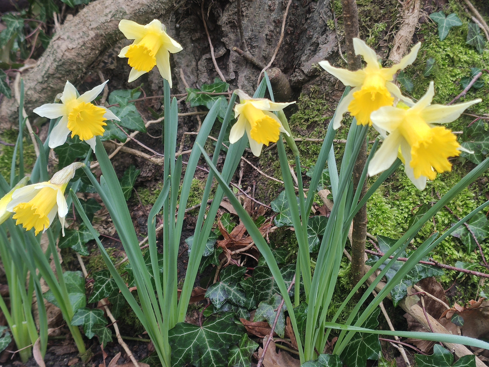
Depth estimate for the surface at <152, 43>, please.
11.5 in
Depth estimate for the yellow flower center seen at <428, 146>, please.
8.9 in
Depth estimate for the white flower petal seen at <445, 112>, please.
9.0 in
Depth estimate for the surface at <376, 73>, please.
9.1 in
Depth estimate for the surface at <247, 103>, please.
10.4 in
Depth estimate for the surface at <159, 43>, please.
11.7 in
